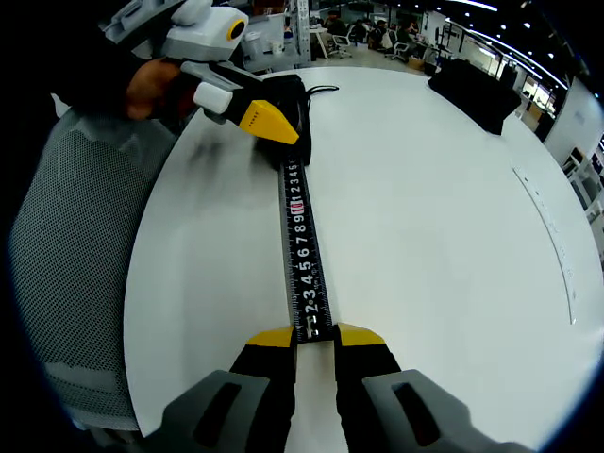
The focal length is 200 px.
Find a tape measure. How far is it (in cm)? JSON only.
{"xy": [307, 293], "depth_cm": 12.2}
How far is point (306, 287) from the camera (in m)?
0.124
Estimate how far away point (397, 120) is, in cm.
24.8
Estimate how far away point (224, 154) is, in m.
0.226
